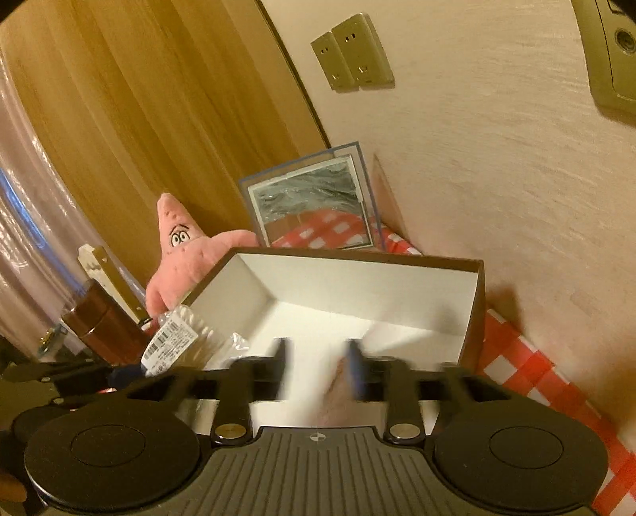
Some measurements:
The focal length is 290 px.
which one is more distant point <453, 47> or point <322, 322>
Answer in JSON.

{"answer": "point <322, 322>"}

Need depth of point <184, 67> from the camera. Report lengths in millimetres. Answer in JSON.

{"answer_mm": 403}

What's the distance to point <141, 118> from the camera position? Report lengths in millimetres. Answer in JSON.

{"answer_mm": 423}

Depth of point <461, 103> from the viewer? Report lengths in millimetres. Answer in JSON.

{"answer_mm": 191}

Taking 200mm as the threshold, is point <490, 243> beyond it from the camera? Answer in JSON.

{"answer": true}

